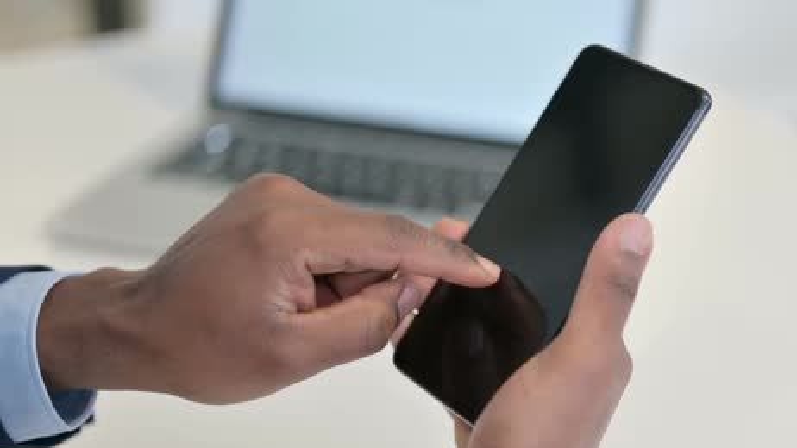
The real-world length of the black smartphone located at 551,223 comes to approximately 18 centimetres.
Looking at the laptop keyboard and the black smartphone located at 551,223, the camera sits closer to the black smartphone.
